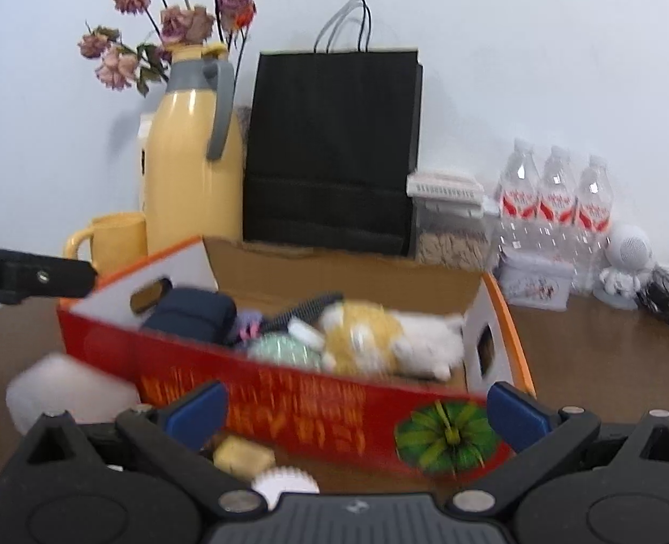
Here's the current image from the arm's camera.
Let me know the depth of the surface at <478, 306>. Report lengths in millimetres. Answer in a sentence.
The camera sees the surface at <478, 306> at a depth of 370 millimetres.

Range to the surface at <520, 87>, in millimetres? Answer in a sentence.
The surface at <520, 87> is at a depth of 542 millimetres.

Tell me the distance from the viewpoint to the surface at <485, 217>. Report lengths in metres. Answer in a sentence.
From the viewpoint of this photo, the surface at <485, 217> is 0.490 metres away.

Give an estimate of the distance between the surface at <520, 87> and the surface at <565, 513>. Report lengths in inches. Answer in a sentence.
From the surface at <520, 87> to the surface at <565, 513> it is 25.7 inches.

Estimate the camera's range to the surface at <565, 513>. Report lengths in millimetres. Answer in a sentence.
From where the picture was taken, the surface at <565, 513> is about 45 millimetres away.

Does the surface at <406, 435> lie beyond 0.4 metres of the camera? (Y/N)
N

